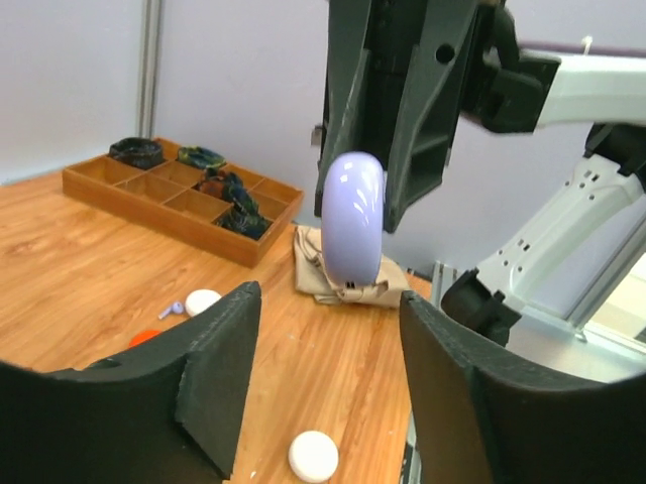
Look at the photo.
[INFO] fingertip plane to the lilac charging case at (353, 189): 1.1 centimeters.
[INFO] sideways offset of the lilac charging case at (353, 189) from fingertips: Right 0.8 centimeters.
